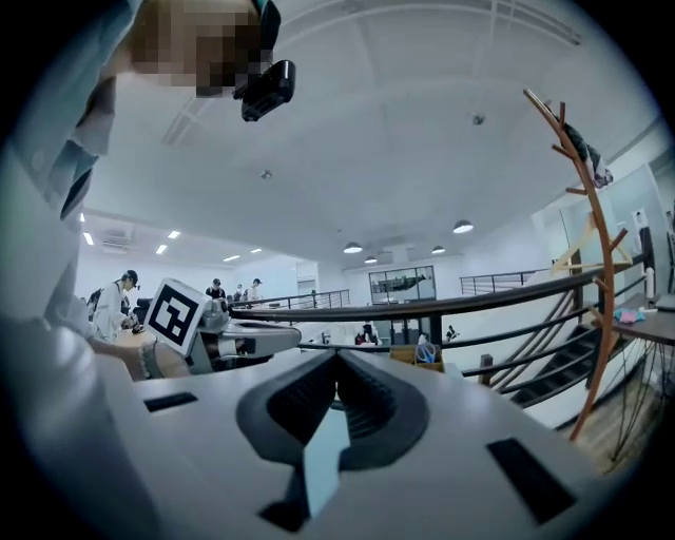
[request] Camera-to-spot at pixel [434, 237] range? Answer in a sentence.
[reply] It's roughly 6.08 metres from the lens.
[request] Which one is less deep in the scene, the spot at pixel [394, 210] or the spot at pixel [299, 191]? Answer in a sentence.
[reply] The spot at pixel [299, 191] is nearer the lens.
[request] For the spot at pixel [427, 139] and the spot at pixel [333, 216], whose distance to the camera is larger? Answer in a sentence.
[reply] The farther one is the spot at pixel [333, 216].
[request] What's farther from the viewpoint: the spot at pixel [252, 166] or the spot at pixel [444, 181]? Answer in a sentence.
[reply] The spot at pixel [444, 181] is the farther one.
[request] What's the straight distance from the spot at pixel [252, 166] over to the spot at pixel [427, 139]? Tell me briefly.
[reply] Around 3.34 metres, point to point.
